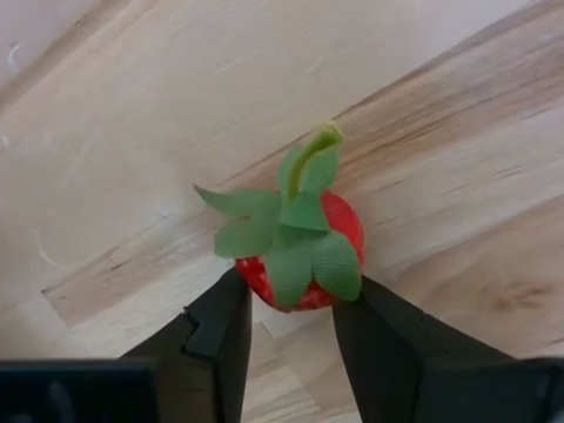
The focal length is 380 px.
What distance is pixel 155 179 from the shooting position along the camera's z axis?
0.365 feet

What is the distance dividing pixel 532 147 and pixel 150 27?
9.9 centimetres

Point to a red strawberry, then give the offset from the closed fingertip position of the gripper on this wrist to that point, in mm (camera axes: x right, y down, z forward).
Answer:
(303,264), offset (2, -8, -25)

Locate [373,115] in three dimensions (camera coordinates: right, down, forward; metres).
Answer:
(0.023, -0.024, 0.097)

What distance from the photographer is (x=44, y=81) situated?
0.344 ft

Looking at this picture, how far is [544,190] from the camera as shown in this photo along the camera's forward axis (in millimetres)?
98

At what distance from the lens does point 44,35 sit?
0.329 feet

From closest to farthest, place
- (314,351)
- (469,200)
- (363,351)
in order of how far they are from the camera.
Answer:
1. (363,351)
2. (469,200)
3. (314,351)

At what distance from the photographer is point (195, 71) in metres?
0.10

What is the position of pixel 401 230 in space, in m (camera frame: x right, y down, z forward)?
(0.033, 0.005, 0.107)

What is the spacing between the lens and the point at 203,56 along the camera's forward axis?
0.10 meters

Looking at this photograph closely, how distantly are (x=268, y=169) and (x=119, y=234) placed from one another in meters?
0.06

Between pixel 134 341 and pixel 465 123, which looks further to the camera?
pixel 134 341

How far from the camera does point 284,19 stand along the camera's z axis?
0.09 meters

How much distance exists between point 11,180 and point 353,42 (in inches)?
4.46

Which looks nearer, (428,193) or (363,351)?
(363,351)

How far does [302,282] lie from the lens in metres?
0.09

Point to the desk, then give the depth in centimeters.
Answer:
(113,140), 10.9 centimeters

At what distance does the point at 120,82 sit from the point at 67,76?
1.6 centimetres
